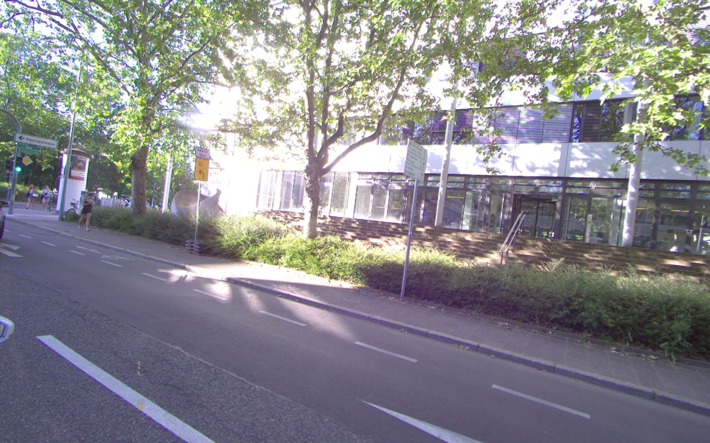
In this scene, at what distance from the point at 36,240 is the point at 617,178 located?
23461 mm

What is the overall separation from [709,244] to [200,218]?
23.6 meters

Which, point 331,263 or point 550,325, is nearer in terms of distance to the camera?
point 550,325

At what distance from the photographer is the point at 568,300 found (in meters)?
7.06

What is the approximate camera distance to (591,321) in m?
6.58

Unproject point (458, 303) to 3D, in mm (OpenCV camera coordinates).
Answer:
(2334, 1586, 8347)

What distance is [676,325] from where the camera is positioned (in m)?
6.04

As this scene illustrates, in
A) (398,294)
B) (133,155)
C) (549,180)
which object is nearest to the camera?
(398,294)

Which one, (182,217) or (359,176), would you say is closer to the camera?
(182,217)

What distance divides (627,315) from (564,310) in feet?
3.32

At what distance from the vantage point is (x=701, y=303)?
609cm

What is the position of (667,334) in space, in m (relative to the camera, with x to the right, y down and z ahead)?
(5.26, 1.68, 6.17)

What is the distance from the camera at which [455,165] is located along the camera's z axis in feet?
70.3

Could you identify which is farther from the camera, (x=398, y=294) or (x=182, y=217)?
(x=182, y=217)

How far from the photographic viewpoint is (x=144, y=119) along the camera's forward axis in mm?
16168

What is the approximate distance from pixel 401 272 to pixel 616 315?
446cm

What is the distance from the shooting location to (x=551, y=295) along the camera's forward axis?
7.40 meters

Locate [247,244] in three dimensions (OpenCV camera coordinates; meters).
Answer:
(-3.54, 0.40, 11.78)

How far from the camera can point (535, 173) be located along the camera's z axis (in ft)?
62.8

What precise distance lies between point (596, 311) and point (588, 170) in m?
13.9

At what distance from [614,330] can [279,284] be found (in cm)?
704

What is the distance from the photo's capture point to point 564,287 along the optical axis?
735cm

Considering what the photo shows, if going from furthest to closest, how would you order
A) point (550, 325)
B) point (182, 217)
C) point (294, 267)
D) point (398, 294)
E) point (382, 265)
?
1. point (182, 217)
2. point (294, 267)
3. point (382, 265)
4. point (398, 294)
5. point (550, 325)
